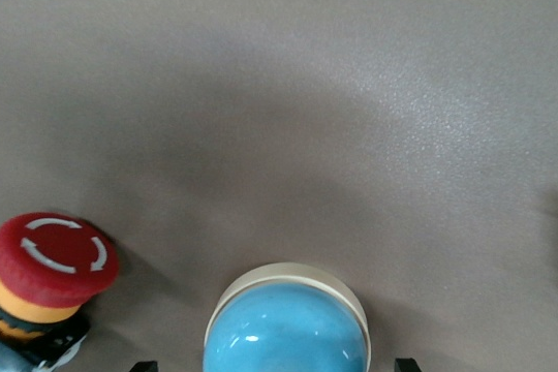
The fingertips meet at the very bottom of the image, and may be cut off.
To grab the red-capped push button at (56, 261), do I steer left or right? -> left
